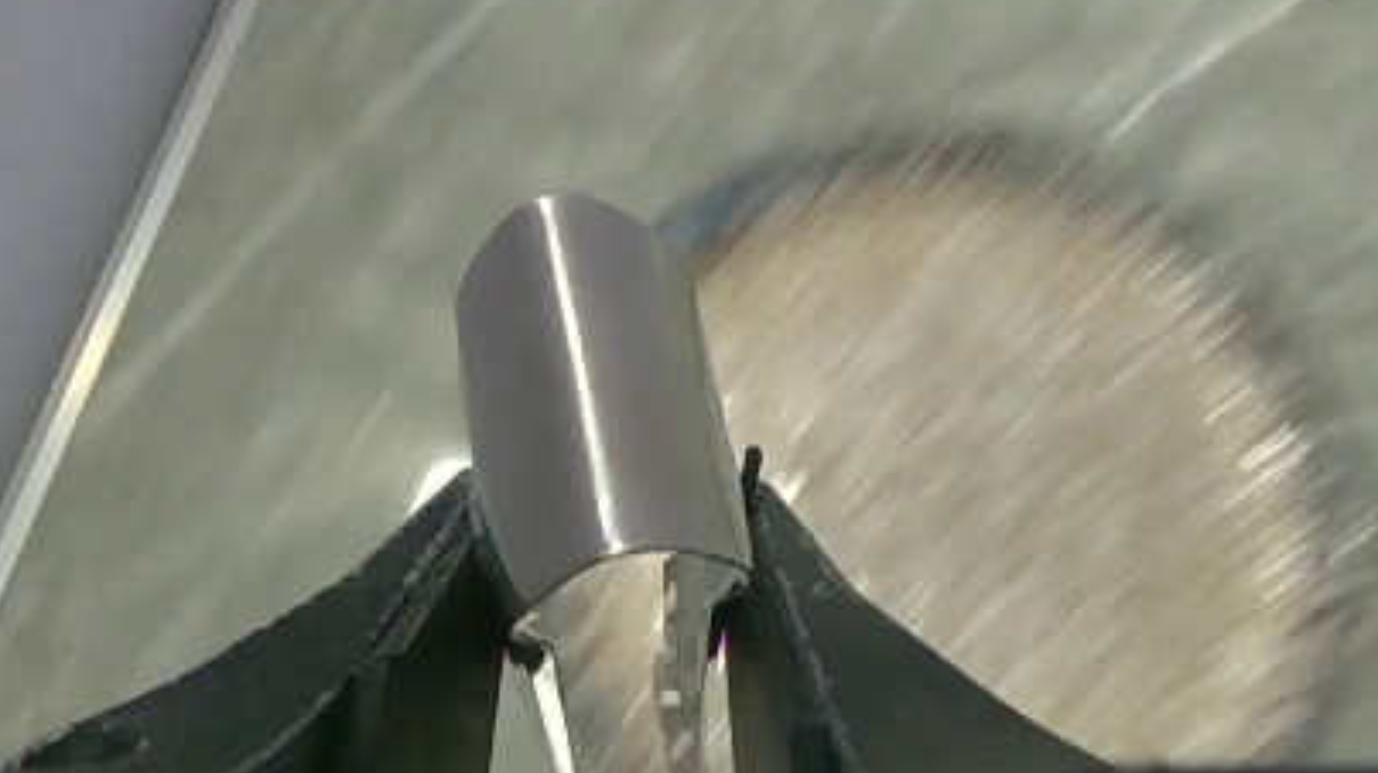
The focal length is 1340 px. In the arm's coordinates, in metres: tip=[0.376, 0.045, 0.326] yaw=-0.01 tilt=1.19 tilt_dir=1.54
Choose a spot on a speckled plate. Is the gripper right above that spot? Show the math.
Speckled plate: at (1024, 405)
Going straight down, the gripper lands at: (619, 502)
Error right in the picture: about 0.134 m
Error up in the picture: about 0.091 m
Picture right, in the arm's axes = (cos(yaw), sin(yaw)) = (cos(-0.01), sin(-0.01)) = (1.000, -0.010)
Picture up, in the arm's axes = (-sin(yaw), cos(yaw)) = (0.010, 1.000)
Move = error right * picture right + error up * picture up = 0.134 * (1.000, -0.010) + 0.091 * (0.010, 1.000) = (0.135, 0.090) m
New position = tip + move = (0.376, 0.045) + (0.135, 0.090) = (0.511, 0.135) m
Length of the move = sqrt(0.135^2 + 0.090^2) = 0.162 m
Lined up (within 0.02 m)? 0.162 >= 0.02, so no
